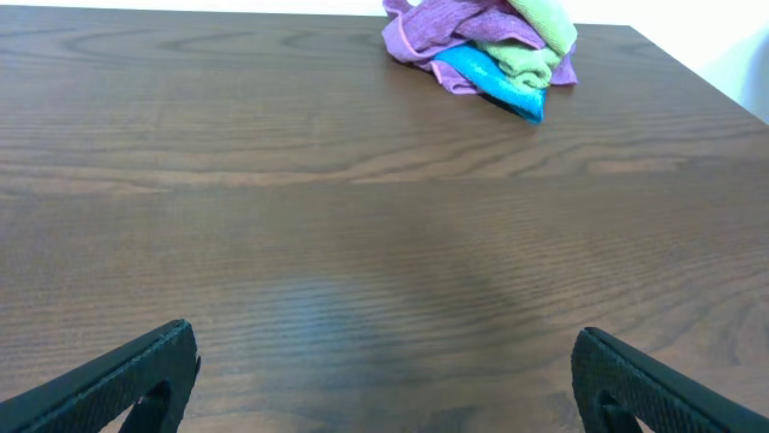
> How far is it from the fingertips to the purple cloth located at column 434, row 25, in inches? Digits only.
16.0
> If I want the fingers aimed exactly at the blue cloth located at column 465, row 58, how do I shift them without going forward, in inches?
3.5 right / 2.0 up
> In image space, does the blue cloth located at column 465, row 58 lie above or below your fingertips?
above
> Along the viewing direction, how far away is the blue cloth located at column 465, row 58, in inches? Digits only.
16.6
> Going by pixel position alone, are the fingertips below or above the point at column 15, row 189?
below
